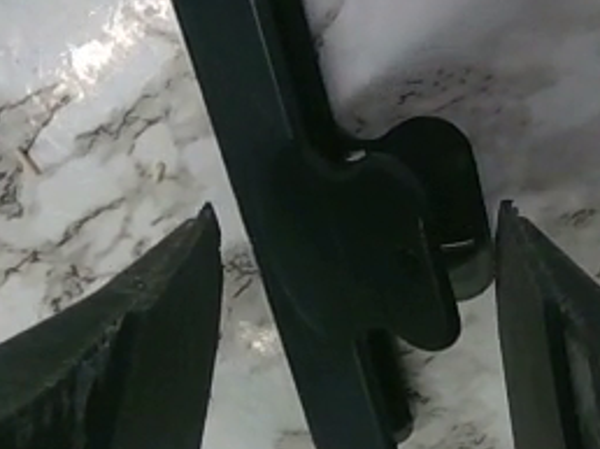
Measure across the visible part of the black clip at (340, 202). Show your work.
Actual size: about 4.3 cm
Endpoints: (248, 232), (472, 160)
Size in pixels = sqrt((472 - 248)^2 + (232 - 160)^2) = 235 px
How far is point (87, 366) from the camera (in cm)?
8.9
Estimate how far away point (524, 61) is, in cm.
15.4
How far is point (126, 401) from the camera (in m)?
0.10
